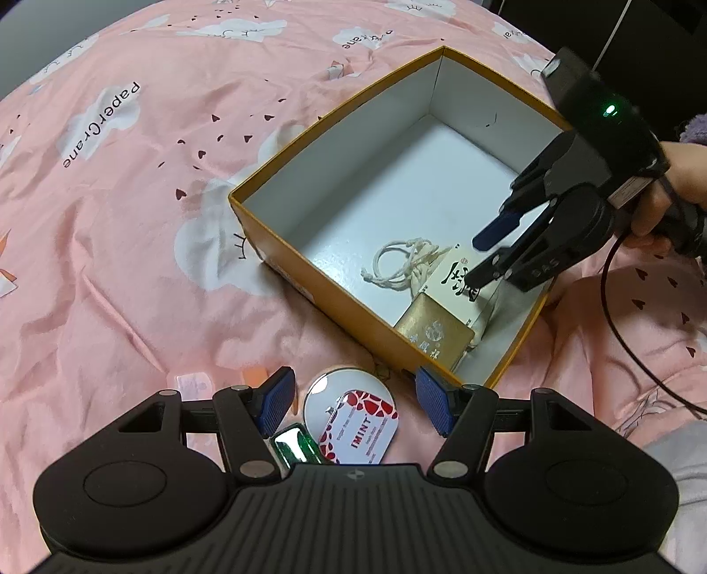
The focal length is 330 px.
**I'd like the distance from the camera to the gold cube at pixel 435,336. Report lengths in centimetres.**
approximately 25.4 cm

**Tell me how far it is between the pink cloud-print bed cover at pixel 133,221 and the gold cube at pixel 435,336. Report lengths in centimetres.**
approximately 29.1 cm

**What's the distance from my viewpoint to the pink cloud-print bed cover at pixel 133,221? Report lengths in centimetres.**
approximately 25.5 cm

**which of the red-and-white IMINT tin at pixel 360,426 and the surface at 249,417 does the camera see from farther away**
the red-and-white IMINT tin at pixel 360,426

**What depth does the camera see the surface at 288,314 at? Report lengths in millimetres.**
approximately 281 mm

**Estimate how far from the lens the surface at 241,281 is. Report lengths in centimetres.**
approximately 27.8 cm

